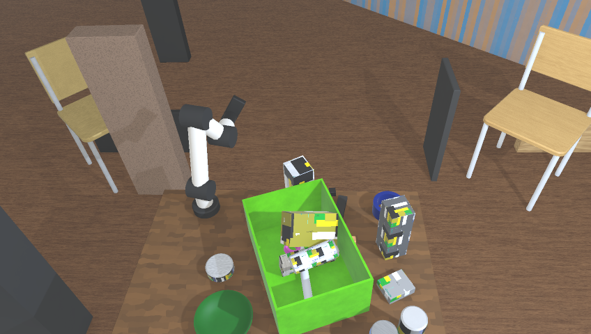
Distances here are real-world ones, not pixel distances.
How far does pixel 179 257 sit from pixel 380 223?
64.4cm

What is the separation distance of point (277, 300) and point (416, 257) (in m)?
0.45

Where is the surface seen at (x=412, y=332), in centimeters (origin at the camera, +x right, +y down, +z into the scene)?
(28.8, 40.8, 104.4)

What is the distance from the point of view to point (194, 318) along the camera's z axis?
116.8 cm

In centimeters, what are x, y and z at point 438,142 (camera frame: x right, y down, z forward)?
(82.8, -14.3, 245.8)

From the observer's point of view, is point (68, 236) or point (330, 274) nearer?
point (330, 274)

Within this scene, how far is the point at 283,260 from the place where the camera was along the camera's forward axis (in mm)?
1212

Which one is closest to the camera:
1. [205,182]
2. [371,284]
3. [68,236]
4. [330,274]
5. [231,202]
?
[371,284]

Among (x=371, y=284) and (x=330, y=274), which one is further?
(x=330, y=274)

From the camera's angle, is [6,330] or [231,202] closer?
[231,202]

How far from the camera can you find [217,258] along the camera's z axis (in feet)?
4.30

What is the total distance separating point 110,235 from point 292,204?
1551 mm

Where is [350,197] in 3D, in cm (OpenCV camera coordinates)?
(19.3, 10.7, 150.4)

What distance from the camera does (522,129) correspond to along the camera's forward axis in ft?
7.39

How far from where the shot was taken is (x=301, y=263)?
115.6 cm

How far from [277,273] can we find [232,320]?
0.19 meters

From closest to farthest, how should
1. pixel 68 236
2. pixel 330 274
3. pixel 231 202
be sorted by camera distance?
1. pixel 330 274
2. pixel 231 202
3. pixel 68 236

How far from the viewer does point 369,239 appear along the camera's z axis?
1372 millimetres

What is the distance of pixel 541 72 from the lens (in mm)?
2367

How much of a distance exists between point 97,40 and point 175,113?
0.82 m

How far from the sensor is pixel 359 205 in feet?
4.84

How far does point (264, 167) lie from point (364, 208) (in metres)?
1.42

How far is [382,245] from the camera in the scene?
4.262ft
